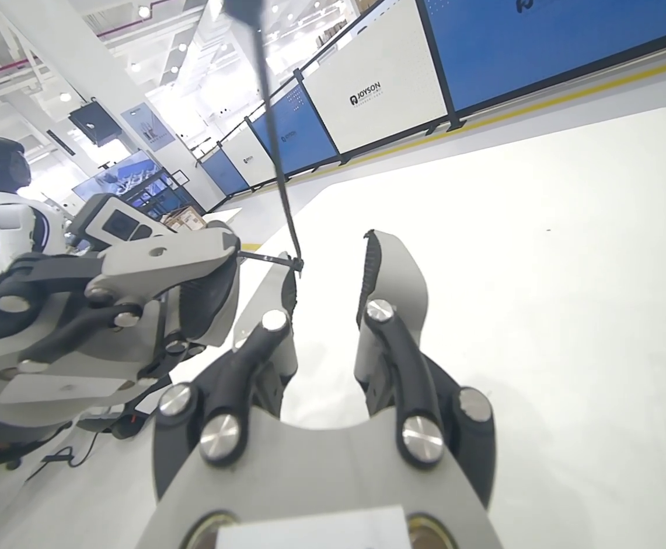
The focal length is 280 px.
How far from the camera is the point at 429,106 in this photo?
2227 millimetres

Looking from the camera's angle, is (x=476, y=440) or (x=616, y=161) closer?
(x=476, y=440)

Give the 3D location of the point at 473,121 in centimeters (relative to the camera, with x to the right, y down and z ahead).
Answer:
(115.5, -125.7, 206.4)

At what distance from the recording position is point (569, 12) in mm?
1419

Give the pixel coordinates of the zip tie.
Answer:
[272, 122]

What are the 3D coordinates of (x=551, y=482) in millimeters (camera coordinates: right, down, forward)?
(117, 110, 148)

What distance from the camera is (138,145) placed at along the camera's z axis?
3.760m

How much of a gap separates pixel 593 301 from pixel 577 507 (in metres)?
0.135

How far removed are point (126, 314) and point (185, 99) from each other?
20.574ft

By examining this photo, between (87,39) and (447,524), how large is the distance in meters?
5.346

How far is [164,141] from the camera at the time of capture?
3918 mm

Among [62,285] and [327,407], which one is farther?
[327,407]

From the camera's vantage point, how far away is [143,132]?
3735 mm

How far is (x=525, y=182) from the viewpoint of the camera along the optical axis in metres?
0.324

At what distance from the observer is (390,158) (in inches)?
94.95

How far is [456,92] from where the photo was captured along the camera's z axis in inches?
80.46

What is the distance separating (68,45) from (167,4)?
6.630 feet

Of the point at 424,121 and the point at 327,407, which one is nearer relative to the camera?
the point at 327,407
